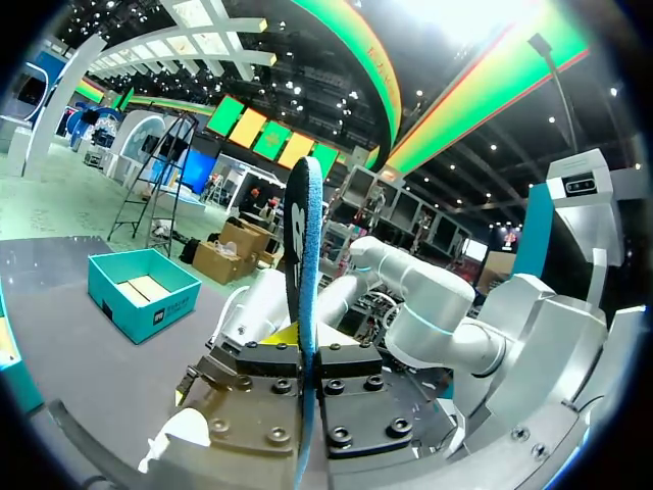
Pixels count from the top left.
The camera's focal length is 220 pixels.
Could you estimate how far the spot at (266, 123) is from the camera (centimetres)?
639.8 cm
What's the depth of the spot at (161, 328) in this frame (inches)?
21.3 in
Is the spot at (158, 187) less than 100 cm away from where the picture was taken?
No
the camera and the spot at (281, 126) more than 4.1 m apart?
Yes
